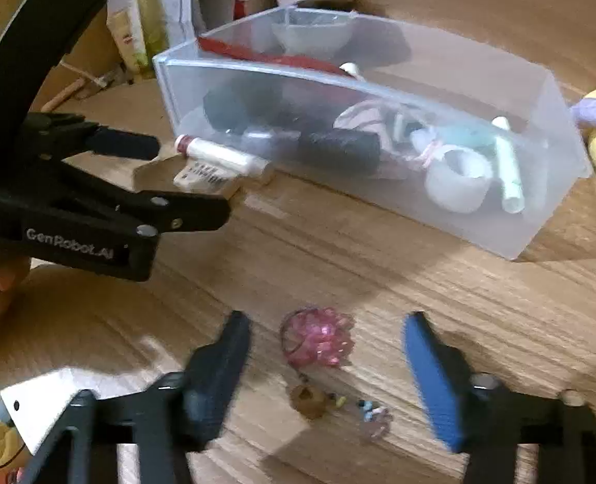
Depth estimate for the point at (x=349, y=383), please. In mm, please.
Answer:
About 122 millimeters
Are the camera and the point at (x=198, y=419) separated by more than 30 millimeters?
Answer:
Yes
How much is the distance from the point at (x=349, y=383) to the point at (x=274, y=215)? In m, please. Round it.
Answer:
About 0.10 meters
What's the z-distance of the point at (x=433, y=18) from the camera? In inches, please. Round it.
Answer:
About 11 inches
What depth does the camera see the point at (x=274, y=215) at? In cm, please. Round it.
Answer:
About 18 centimeters
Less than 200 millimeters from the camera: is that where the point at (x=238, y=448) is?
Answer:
Yes
